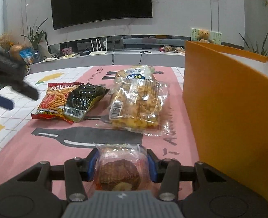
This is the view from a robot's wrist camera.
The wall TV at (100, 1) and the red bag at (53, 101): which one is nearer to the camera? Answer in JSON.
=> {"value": "red bag"}
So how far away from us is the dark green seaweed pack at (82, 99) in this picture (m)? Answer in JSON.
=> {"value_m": 0.246}
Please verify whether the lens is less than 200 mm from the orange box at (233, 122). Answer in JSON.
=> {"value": true}
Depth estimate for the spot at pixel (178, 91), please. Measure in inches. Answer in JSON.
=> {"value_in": 12.9}
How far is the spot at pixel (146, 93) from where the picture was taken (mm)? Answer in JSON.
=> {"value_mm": 228}
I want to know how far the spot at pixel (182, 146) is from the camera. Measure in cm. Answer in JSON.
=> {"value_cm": 18.0}
